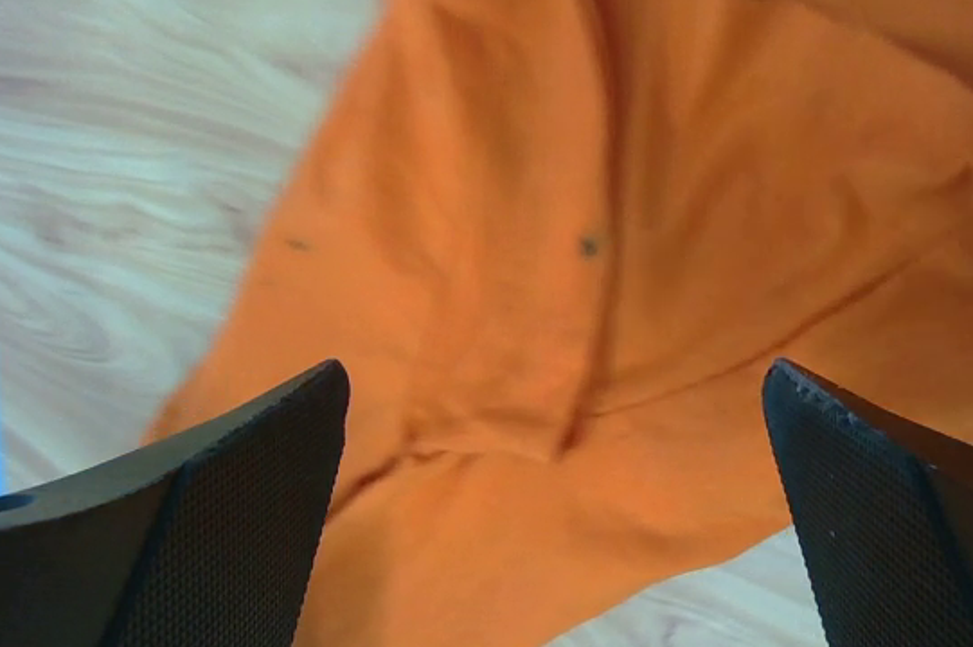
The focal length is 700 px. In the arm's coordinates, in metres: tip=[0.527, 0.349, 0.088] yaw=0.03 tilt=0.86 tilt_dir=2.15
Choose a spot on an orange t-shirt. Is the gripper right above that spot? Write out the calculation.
Orange t-shirt: pixel (680, 121)
Going straight down, the gripper lands at: (658, 331)
Offset right in the picture ≈ 0.003 m
Offset up in the picture ≈ 0.057 m
Picture right, in the arm's axes = (cos(yaw), sin(yaw)) = (cos(0.03), sin(0.03)) = (1.000, 0.030)
Picture up, in the arm's axes = (-sin(yaw), cos(yaw)) = (-0.030, 1.000)
Move = offset right × picture right + offset up × picture up = 0.003 × (1.000, 0.030) + 0.057 × (-0.030, 1.000) = (0.001, 0.057) m
Goal = tip + move = (0.527, 0.349) + (0.001, 0.057) = (0.528, 0.406) m
Length of the move = √(0.001² + 0.057²) = 0.057 m
Lined up (within 0.02 m)? 0.057 ≥ 0.02, so no
